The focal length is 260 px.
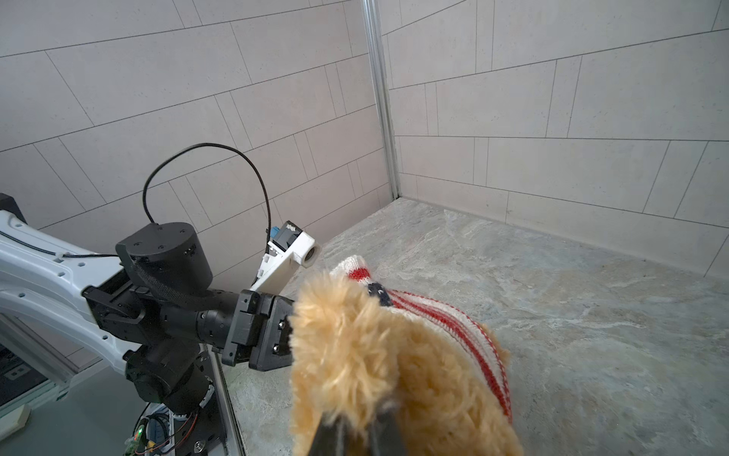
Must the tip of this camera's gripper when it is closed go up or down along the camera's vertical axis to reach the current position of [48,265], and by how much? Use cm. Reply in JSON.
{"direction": "up", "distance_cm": 3.0}

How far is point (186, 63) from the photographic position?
0.569m

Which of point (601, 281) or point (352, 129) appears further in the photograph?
point (352, 129)

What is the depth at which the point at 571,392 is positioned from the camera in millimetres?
338

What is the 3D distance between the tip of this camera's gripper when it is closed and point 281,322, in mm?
190

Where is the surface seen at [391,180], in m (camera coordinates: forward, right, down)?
(0.962, 0.150, -0.226)

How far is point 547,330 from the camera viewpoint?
41.3cm

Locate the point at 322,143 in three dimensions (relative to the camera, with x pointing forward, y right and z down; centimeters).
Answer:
(78.8, -9.0, -29.2)

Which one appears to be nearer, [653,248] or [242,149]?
[653,248]

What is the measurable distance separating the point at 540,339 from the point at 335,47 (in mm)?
816

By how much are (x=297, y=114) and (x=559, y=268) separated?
0.720 metres

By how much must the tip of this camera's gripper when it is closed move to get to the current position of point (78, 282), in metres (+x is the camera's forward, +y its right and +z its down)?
(0.197, -0.309, -0.013)

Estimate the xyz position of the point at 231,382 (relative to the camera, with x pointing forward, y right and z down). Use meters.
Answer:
(0.479, -0.224, 0.238)

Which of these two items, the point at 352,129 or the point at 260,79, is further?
the point at 352,129

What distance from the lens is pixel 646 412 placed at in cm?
30.5

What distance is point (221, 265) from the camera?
723mm

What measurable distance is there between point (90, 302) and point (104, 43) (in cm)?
51.0

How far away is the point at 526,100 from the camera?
53.8 cm

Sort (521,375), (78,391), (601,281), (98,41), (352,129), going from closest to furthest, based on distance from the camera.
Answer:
1. (521,375)
2. (601,281)
3. (98,41)
4. (78,391)
5. (352,129)

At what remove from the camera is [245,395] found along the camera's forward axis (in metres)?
0.449

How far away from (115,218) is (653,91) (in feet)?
3.379

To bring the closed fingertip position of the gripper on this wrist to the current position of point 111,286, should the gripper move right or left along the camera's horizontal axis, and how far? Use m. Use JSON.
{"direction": "left", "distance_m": 0.276}

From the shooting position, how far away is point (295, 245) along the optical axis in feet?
0.992

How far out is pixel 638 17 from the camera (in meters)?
0.386

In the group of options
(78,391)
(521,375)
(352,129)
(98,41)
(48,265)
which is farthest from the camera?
(352,129)

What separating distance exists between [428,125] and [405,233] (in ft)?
1.014

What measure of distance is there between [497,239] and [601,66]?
335mm
